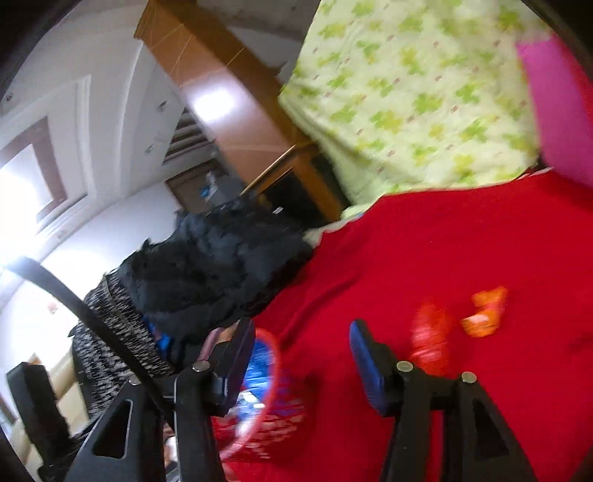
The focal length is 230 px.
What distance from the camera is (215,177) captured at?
434.3 centimetres

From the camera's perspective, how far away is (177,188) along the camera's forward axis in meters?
4.221

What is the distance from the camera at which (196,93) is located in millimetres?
948

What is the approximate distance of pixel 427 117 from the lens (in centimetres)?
66.2

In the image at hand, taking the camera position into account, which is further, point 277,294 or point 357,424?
point 277,294

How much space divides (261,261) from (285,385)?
40.4cm

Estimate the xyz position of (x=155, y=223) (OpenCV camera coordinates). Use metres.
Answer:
(-2.775, -0.715, 3.698)

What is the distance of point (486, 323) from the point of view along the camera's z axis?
217mm

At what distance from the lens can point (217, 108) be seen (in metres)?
0.957

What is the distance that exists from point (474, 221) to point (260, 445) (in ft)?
1.959

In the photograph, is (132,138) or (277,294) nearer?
(277,294)

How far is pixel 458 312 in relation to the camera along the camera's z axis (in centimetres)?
28.7

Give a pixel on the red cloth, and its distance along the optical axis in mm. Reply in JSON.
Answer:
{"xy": [463, 237], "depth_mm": 410}

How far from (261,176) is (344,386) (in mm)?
1001

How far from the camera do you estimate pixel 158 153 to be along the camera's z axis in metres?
3.078

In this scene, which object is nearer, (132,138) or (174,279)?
(174,279)

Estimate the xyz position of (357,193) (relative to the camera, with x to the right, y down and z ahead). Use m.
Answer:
(0.281, -0.330, 1.062)

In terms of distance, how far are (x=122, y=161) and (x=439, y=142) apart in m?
3.863
